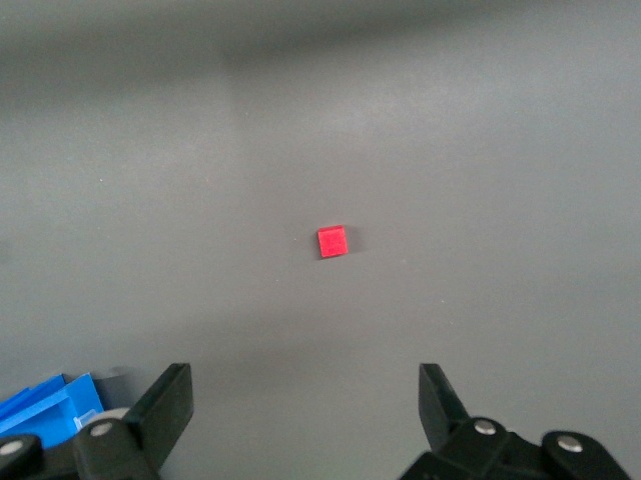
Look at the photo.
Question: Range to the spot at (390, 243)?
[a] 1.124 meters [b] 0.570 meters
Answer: b

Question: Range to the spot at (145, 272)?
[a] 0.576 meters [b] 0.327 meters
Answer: a

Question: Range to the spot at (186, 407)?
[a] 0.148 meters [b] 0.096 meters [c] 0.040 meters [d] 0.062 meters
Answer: a

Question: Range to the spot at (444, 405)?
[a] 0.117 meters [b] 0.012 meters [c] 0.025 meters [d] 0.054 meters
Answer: a

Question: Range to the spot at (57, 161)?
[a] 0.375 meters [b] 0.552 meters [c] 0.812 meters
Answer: b

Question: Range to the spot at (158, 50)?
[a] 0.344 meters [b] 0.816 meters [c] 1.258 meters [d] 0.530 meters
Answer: d

